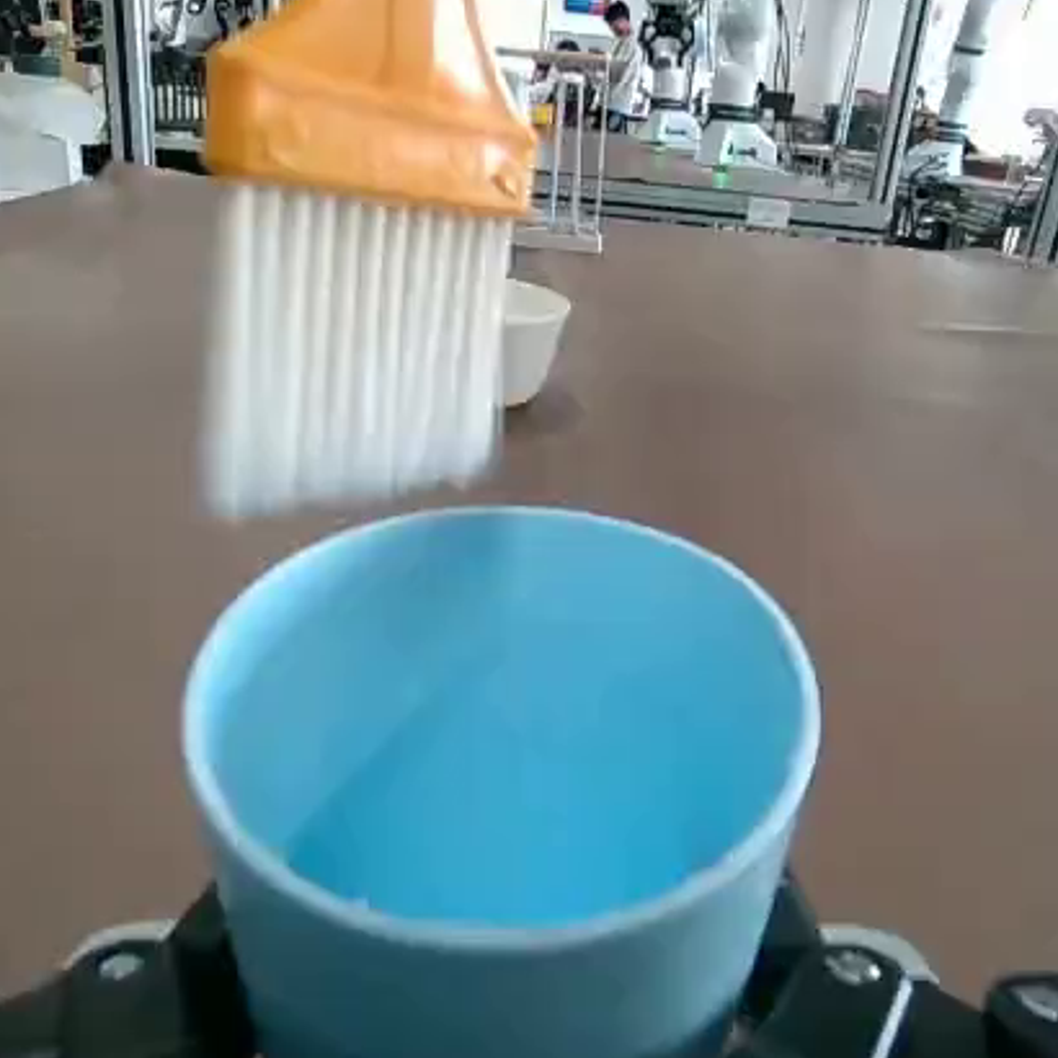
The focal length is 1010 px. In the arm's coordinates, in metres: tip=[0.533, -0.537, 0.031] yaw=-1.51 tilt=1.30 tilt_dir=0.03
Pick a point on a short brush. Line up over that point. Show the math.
Short brush: pixel (367, 192)
Spot straight below the gripper: (519, 855)
Gap right in the image ≈ -0.026 m
Gap up in the image ≈ 0.008 m
Image right, in the arm's axes = (cos(yaw), sin(yaw)) = (cos(-1.51), sin(-1.51)) = (0.061, -0.998)
Image up, in the arm's axes = (-sin(yaw), cos(yaw)) = (0.998, 0.061)
Move = gap right * image right + gap up * image up = -0.026 * (0.061, -0.998) + 0.008 * (0.998, 0.061) = (0.006, 0.026) m
Goal = tip + move = (0.533, -0.537) + (0.006, 0.026) = (0.539, -0.511) m
Distance to move = sqrt(0.006^2 + 0.026^2) = 0.027 m
Lined up before the move (within 0.02 m)? 0.027 >= 0.02, so no
